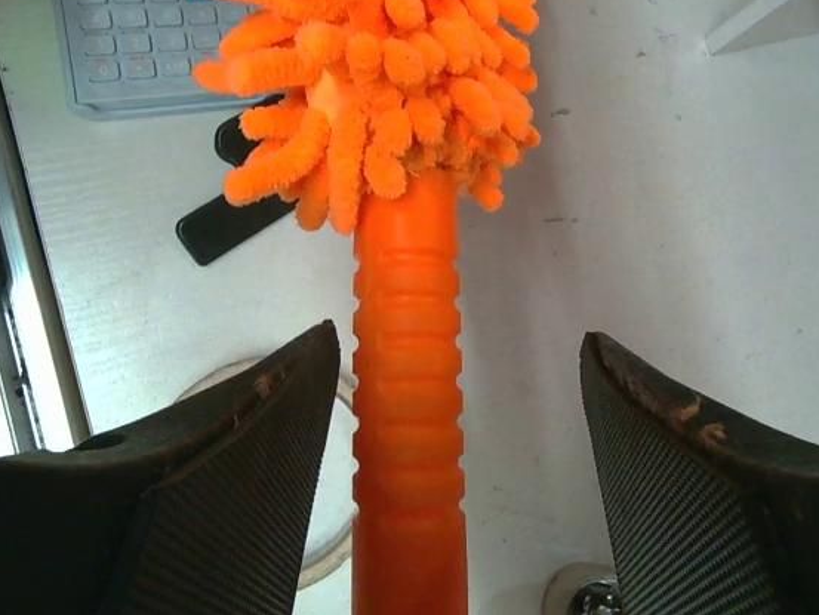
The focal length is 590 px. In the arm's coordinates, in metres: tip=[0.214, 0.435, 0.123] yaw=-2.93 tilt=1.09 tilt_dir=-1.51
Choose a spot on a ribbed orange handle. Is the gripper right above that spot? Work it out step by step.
Ribbed orange handle: pixel (410, 557)
Going straight down, the gripper lands at: (386, 358)
Gap right in the picture: about -0.016 m (as if seen from straight overhead; perspective puts the point's pixel right of the landing spot)
Gap up in the picture: about -0.045 m
Picture right, in the arm's axes = (cos(yaw), sin(yaw)) = (cos(-2.93), sin(-2.93)) = (-0.978, -0.210)
Picture up, in the arm's axes = (-sin(yaw), cos(yaw)) = (0.210, -0.978)
Move = gap right * picture right + gap up * picture up = -0.016 * (-0.978, -0.210) + (-0.045) * (0.210, -0.978) = (0.006, 0.047) m
New position = tip + move = (0.214, 0.435) + (0.006, 0.047) = (0.220, 0.482) m
Length of the move = sqrt(0.006^2 + 0.047^2) = 0.047 m
Lined up (within 0.02 m)? 0.047 >= 0.02, so no
